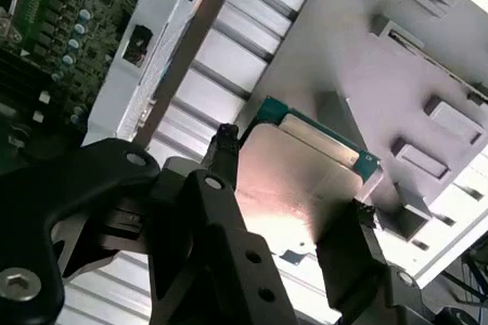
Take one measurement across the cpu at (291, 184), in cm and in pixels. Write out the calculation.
True size ~ 4.0 cm
Edge pixels: (238, 152), (337, 212)
Size in the image = sqrt((337 - 238)**2 + (212 - 152)**2) = 116 px
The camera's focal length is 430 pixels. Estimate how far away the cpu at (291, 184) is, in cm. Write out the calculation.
Distance = focal length * true size / size in the image = 430 * 4.0 / 116 = 14.8 cm
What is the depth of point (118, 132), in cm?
24.8
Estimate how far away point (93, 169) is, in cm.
9.6
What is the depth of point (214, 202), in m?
0.10
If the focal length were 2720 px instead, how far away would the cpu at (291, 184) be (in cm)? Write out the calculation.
Distance = focal length * true size / size in the image = 2720 * 4.0 / 116 = 93.8 cm
